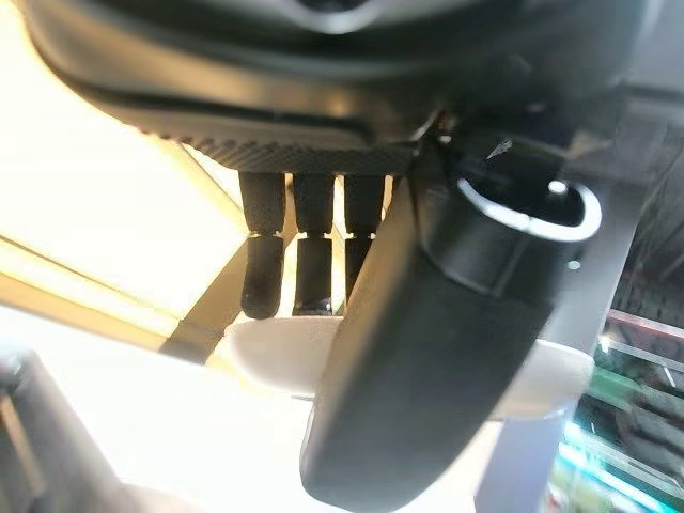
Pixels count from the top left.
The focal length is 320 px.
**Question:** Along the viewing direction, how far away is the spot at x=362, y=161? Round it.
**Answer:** 3 in.

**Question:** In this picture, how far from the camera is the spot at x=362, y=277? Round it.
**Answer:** 3 in.

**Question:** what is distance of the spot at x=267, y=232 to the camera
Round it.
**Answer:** 5 in.

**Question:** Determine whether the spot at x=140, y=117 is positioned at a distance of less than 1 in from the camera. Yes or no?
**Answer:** No.

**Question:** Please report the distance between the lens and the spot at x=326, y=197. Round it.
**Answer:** 5 in.

